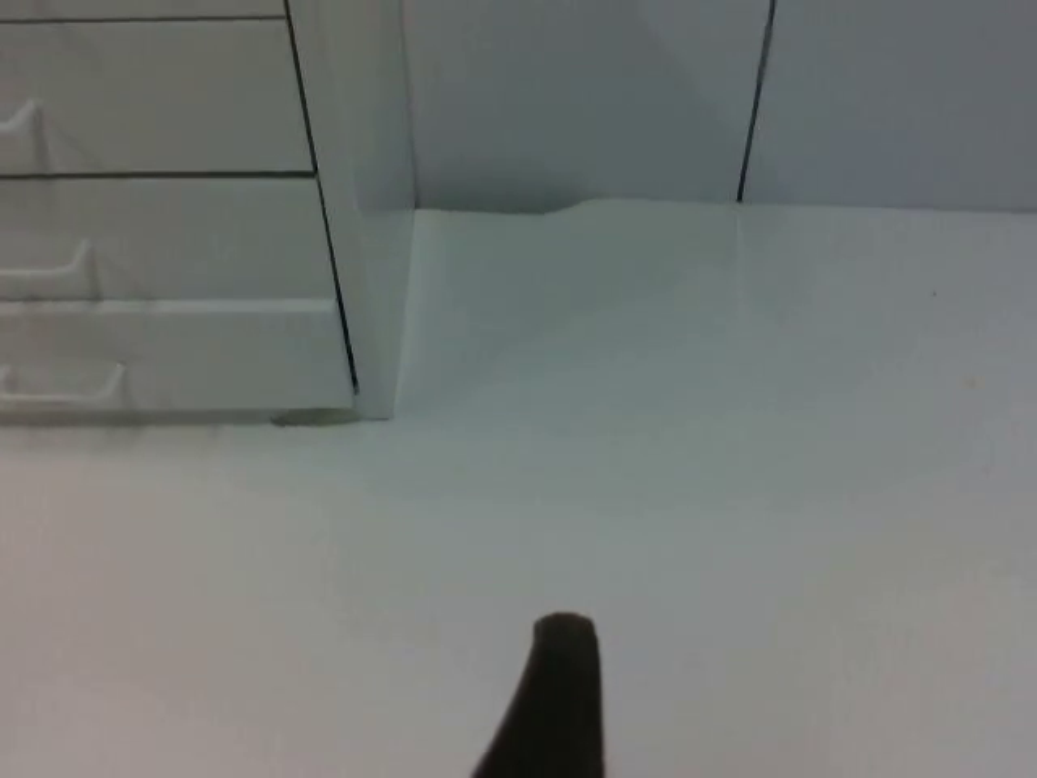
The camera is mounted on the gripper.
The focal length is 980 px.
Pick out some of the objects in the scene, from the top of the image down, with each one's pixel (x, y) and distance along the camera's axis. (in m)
- white drawer cabinet: [167, 96]; 0.450 m
- white drawer cabinet: [130, 239]; 0.501 m
- white drawer cabinet: [76, 359]; 0.549 m

